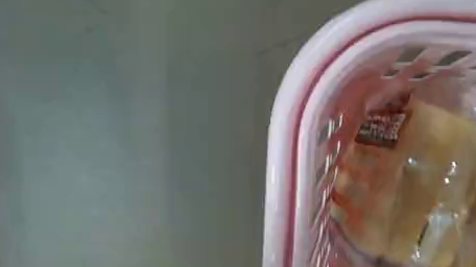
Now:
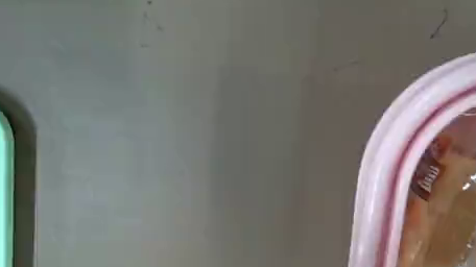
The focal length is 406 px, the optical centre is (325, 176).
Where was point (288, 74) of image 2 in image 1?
[237, 52]
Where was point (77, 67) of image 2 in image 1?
[24, 57]
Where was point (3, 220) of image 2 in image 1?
out of view
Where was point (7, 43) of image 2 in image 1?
out of view
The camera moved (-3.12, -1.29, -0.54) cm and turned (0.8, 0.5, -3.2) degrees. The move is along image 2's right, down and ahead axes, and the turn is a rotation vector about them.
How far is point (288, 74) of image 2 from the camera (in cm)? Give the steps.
Match in image 1: (237, 52)
Lens distortion: small
With the camera's turn undone = (237, 52) rotated by (-0.8, -0.5, 3.2) degrees = (241, 53)
Shift in x = 241 - 288 = -47 px
Pixels from centre = 241 - 325 = -84 px
Depth = (focal length * move right - pixels from centre * move ahead) / shift = (406 * (-3.12) - (-84) * (-0.54)) / (-47) = (-1266.72 - 45.36) / (-47) = -1312.08 / (-47) = 27.9 cm
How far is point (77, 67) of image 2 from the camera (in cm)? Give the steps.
Match in image 1: (24, 57)
Lens distortion: small
With the camera's turn undone = (24, 57) rotated by (-0.8, -0.5, 3.2) degrees = (27, 46)
Shift in x = 27 - 77 = -50 px
Pixels from centre = 27 - 325 = -298 px
Depth = (focal length * move right - pixels from centre * move ahead) / shift = (406 * (-3.12) - (-298) * (-0.54)) / (-50) = (-1266.72 - 160.92) / (-50) = -1427.64 / (-50) = 28.6 cm
